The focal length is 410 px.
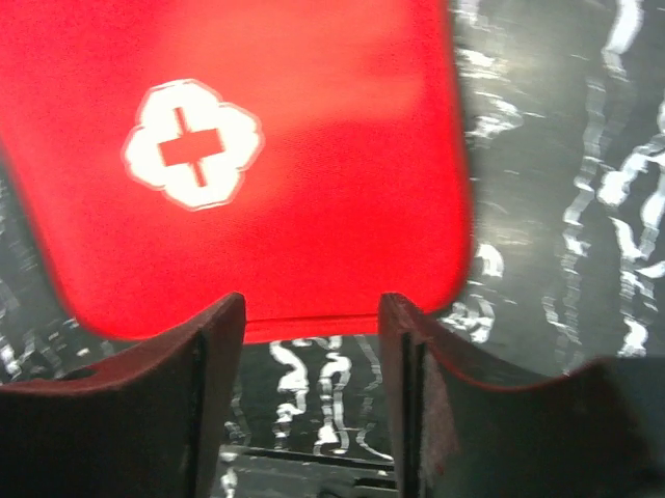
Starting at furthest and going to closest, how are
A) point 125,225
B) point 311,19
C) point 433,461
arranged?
point 125,225 > point 311,19 > point 433,461

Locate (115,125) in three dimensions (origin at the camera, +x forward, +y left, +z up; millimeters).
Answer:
(207, 111, 65)

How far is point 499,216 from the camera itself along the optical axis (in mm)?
281

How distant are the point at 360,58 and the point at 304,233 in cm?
8.5

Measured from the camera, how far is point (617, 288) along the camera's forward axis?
28.0 centimetres

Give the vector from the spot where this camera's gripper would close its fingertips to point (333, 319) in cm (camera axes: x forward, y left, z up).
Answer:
(7.9, -0.8, -2.0)

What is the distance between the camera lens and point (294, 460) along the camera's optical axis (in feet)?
1.273

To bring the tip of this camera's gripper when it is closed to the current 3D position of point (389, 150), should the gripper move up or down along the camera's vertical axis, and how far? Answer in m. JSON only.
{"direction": "up", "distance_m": 0.063}

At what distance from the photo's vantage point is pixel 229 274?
226 mm

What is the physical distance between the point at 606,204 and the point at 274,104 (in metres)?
0.223

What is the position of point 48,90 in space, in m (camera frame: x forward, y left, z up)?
(0.210, 0.148, 0.084)

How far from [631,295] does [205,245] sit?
284mm

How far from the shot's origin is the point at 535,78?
9.91 inches

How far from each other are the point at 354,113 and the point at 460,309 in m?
0.185

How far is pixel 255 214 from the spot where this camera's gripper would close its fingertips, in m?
0.076

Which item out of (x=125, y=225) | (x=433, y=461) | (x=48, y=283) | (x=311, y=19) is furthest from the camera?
(x=48, y=283)

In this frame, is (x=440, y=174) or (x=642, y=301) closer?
(x=440, y=174)

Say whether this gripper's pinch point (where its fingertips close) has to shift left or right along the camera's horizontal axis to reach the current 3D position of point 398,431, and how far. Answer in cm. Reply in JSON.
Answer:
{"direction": "right", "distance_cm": 2.6}

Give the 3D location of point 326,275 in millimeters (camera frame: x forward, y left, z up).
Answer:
(215, 3, -12)

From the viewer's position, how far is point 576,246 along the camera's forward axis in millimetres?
277

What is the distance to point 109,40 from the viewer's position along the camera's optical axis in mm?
195

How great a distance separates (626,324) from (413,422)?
0.888ft

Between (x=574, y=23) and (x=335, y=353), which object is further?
(x=335, y=353)

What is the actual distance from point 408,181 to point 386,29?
6.5cm

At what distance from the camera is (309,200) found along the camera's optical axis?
0.200 metres

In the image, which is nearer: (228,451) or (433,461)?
(433,461)

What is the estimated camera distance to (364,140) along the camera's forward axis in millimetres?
186
